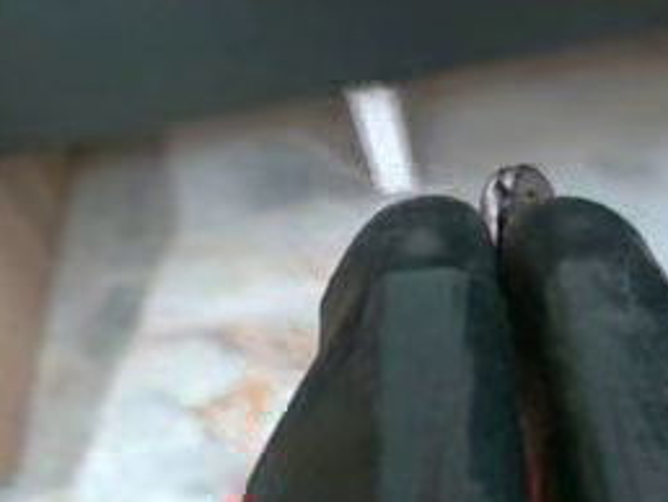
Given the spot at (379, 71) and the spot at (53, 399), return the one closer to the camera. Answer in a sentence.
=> The closer one is the spot at (379, 71).
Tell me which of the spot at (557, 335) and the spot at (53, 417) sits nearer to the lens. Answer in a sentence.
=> The nearer one is the spot at (557, 335).
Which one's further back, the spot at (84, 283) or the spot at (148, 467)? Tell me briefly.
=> The spot at (84, 283).
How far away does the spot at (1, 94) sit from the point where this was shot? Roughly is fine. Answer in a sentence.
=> It's 832 mm away.
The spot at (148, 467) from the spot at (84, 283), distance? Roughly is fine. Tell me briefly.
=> About 234 mm, straight-line.
